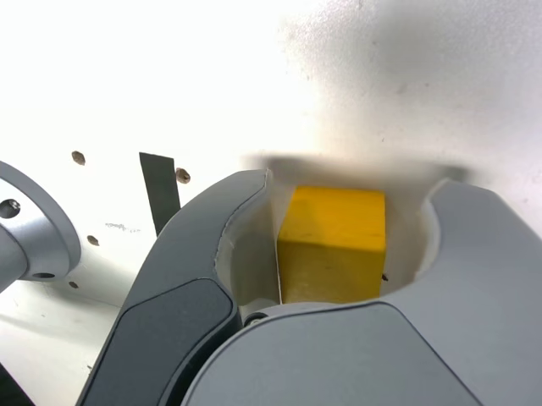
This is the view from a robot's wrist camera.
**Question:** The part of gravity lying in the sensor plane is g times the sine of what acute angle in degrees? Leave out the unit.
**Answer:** 38

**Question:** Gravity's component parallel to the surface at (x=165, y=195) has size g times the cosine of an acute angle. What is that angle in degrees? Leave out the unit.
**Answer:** 90

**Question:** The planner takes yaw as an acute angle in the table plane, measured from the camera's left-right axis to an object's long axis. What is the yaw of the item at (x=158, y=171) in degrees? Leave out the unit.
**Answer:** 89

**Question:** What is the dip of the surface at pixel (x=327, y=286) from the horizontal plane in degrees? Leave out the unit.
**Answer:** 4

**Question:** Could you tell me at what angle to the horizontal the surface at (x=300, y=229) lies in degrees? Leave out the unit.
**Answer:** 88

